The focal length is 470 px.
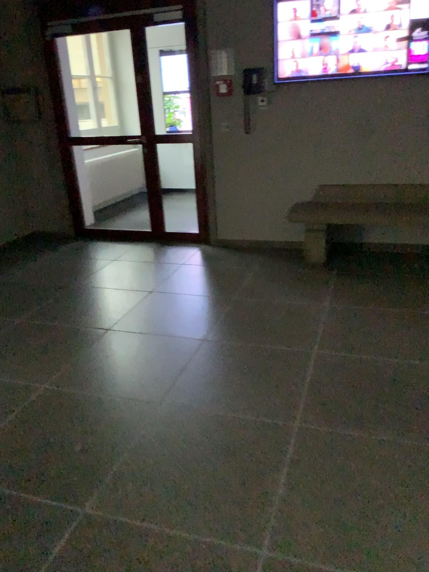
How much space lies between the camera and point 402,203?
3.94m

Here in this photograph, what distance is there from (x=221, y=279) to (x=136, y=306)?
786 millimetres

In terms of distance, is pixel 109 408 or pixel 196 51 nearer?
pixel 109 408

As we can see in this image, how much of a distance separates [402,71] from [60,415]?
3538 mm

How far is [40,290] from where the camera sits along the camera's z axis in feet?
13.0

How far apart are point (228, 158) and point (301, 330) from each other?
86.0 inches

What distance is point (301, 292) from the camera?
3.58 meters

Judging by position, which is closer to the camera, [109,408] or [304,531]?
[304,531]

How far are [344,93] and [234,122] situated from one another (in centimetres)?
100

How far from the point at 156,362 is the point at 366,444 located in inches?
49.7

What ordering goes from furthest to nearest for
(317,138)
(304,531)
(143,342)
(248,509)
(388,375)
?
(317,138) > (143,342) > (388,375) > (248,509) > (304,531)

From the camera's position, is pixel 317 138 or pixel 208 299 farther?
pixel 317 138

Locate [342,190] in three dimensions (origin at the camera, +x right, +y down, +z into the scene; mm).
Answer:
(1152, -806, 4254)

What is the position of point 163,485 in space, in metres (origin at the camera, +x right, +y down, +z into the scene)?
(-0.20, 0.81, 1.87)

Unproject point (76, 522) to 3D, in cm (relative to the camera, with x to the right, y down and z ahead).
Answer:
(-50, 89, 173)

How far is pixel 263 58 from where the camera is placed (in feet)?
13.4

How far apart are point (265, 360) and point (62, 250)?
120 inches

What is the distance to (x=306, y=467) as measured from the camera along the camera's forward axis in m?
1.91

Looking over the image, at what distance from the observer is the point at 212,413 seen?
7.51 ft

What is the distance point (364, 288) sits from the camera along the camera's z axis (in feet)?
11.7

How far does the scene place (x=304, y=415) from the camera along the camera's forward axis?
2.22 m

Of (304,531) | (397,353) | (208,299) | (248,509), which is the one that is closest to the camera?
(304,531)

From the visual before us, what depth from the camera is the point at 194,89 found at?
14.7ft
